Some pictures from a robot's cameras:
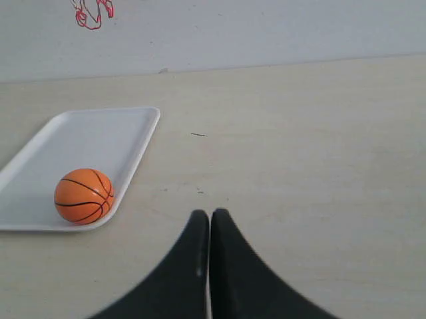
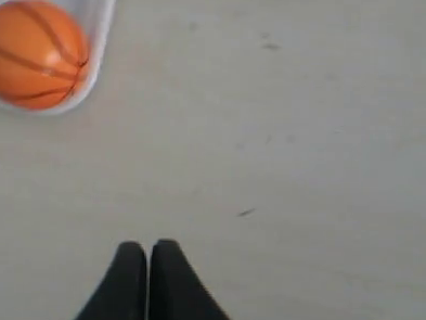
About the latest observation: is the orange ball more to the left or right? left
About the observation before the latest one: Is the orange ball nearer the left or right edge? left
